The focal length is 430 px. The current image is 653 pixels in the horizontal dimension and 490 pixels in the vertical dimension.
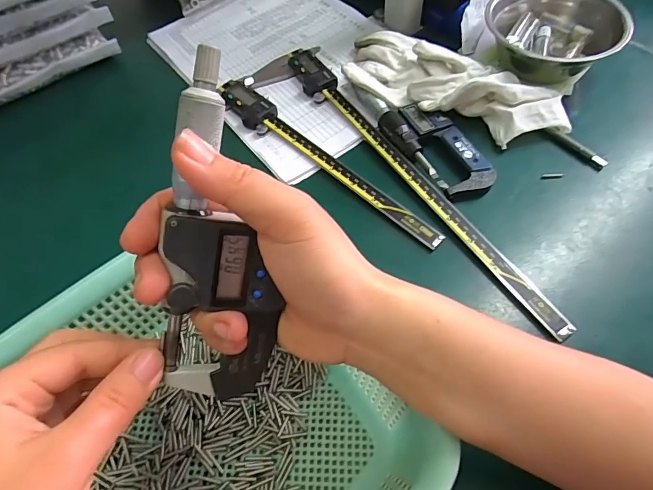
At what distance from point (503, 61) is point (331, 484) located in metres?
0.408

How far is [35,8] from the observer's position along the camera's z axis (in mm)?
427

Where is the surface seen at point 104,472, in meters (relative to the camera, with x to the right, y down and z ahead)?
(-0.143, 0.147, 0.276)

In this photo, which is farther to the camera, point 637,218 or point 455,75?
point 455,75

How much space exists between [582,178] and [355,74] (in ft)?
0.737

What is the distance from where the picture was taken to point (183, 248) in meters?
0.176

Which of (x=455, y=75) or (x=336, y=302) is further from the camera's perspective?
(x=455, y=75)

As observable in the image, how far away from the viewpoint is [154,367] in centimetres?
19.4

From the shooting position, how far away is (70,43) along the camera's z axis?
46.6 centimetres

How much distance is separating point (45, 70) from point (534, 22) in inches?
20.08

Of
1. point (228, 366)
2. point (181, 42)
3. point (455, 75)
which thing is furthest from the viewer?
point (181, 42)

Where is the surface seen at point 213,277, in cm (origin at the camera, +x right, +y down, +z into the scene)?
(-4.9, 1.4, 18.4)

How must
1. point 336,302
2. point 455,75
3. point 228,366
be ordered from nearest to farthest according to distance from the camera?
1. point 336,302
2. point 228,366
3. point 455,75

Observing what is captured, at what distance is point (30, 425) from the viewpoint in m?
0.169

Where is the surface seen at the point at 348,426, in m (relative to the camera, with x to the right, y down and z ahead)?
(0.015, 0.119, 0.281)

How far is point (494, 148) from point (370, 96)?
12.7 cm

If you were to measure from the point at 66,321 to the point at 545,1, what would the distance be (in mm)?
487

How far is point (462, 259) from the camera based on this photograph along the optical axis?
1.109ft

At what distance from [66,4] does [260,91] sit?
0.215 m

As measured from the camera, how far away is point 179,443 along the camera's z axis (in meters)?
0.276

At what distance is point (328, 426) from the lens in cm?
28.1

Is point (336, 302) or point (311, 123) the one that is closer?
point (336, 302)

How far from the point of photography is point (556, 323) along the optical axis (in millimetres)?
304
